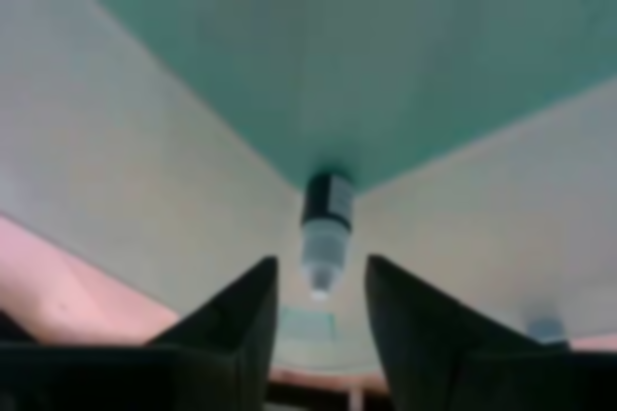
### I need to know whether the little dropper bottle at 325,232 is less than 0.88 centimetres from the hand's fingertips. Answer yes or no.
No

